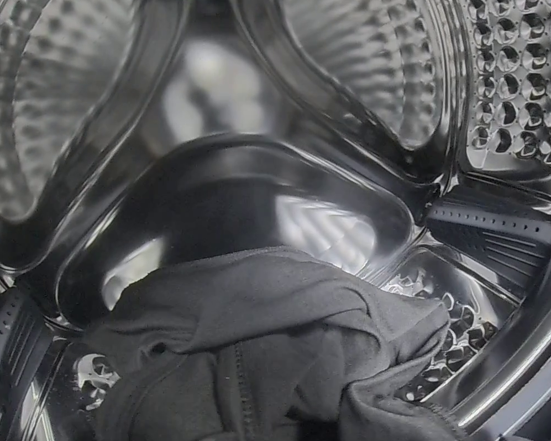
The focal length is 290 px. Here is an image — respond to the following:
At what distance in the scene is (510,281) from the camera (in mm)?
177

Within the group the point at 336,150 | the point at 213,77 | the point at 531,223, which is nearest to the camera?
the point at 531,223

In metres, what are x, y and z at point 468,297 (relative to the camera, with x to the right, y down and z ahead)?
(0.173, 0.064, 0.212)

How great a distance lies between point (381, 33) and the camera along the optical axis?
263mm

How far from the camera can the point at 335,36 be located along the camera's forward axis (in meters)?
0.235

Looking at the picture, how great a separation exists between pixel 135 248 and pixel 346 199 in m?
0.207

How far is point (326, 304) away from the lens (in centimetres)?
12.7

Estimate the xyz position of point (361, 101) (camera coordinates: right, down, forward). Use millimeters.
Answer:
(72, -111, 254)

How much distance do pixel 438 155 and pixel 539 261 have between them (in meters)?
0.177

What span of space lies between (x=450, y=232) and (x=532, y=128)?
0.126 m

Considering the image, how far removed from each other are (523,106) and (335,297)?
24.6 centimetres

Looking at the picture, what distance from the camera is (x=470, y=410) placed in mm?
80

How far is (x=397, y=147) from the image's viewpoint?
28.1cm

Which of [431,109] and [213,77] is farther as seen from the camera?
[431,109]

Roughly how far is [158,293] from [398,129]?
26.2 cm

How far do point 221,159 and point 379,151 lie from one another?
0.484 ft

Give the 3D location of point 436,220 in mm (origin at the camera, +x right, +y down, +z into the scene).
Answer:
(153, -6, 249)

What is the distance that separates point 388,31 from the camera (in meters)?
0.269

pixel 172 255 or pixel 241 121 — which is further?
pixel 172 255

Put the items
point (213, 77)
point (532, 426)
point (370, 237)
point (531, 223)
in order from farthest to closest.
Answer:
point (370, 237) > point (213, 77) > point (531, 223) > point (532, 426)

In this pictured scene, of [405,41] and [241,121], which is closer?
[241,121]

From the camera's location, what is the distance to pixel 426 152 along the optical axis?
0.290 meters

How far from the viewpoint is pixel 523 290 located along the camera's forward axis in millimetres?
163
